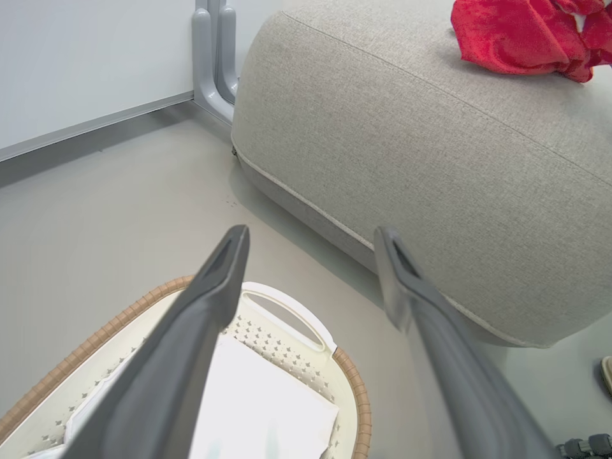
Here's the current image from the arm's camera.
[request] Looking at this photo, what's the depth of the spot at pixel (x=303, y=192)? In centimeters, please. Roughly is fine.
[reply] 46 centimetres.
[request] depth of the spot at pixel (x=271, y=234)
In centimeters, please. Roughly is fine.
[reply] 55 centimetres.
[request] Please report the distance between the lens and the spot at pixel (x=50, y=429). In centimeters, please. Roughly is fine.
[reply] 23 centimetres.
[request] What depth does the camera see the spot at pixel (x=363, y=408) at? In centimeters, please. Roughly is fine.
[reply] 27 centimetres.
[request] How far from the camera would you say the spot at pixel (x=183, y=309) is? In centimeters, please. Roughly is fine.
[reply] 7 centimetres.
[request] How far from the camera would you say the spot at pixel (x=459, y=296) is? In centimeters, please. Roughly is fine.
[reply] 40 centimetres.
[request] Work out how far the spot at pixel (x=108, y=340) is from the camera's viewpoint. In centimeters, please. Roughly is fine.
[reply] 26 centimetres.
